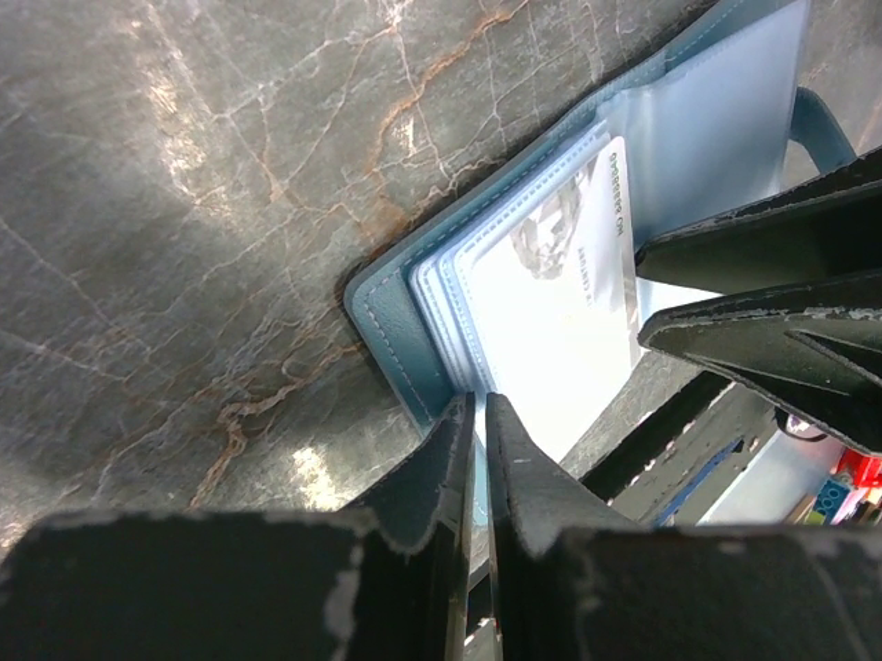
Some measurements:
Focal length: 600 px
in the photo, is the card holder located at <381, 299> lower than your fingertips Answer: no
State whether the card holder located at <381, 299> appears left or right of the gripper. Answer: left
